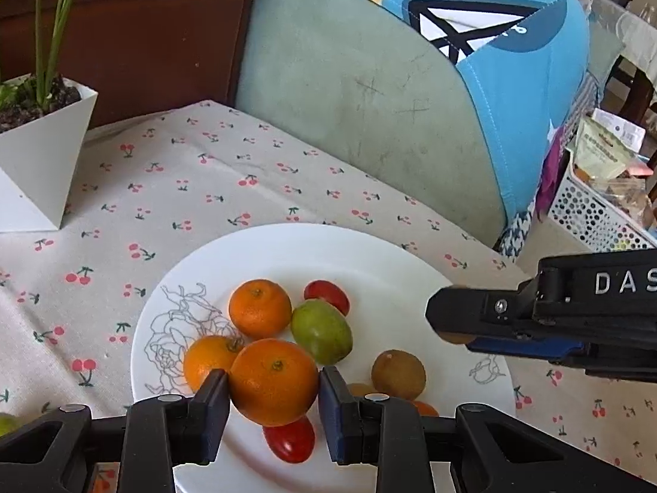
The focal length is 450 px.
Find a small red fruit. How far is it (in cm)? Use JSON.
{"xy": [326, 294], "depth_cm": 24.4}
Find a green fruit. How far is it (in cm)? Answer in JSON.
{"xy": [321, 330], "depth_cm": 21.8}
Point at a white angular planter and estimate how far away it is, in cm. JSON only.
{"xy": [18, 163], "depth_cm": 22.1}
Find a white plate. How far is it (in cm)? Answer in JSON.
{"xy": [396, 270], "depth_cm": 28.2}
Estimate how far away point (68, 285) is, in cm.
24.2
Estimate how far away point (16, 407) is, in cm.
18.2
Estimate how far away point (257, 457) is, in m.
0.187
